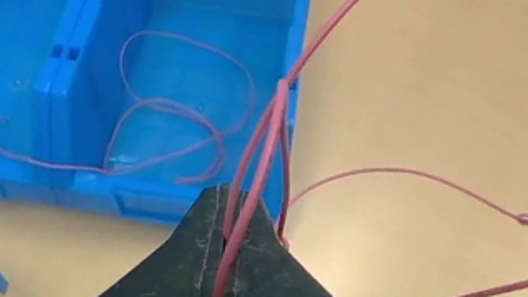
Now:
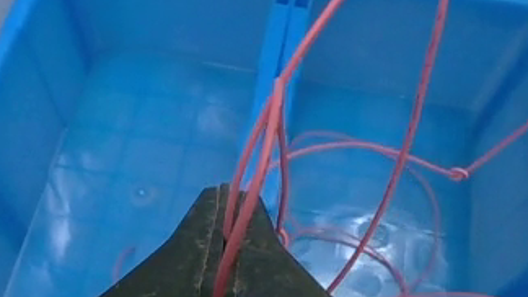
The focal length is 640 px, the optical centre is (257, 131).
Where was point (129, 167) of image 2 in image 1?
[10, 65]
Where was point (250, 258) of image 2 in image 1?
on the gripper
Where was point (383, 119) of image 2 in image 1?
[218, 27]
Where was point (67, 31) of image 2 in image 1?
out of view
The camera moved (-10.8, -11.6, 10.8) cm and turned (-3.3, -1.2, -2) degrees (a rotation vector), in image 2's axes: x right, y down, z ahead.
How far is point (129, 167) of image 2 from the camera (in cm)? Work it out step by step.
Same point in image 1: (10, 65)
Lens distortion: small
With the camera's turn undone = (10, 65) rotated by (3.3, 1.2, 2) degrees = (26, 20)
Disparity in y = 20 - 167 = -147 px
Pixels from centre = 20 - 131 = -111 px
Depth = (focal length × move down - pixels from centre × move ahead) / disparity = (640 × (-11.6) - (-111) × 10.8) / (-147) = (-7424 - (-1198.8)) / (-147) = -6225.2 / (-147) = 42.3 cm
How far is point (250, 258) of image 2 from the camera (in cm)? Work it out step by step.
Same point in image 1: it moves with the camera, so can't triangulate
Depth ≈ 9.9 cm
